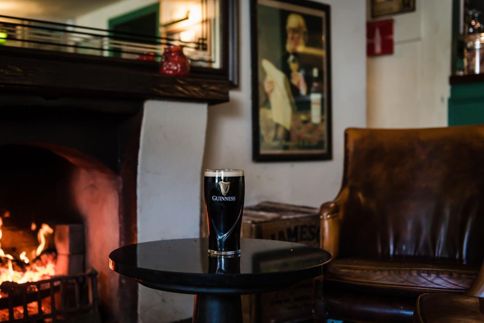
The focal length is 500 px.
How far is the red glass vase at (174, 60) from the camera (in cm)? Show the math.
Edge pixels: (174, 45), (174, 75)
Real span ~ 12.8 cm
Apparent span = 75 - 45 = 30 px
Depth = focal length * real span / apparent span = 500 * 12.8 / 30 = 213.3 cm
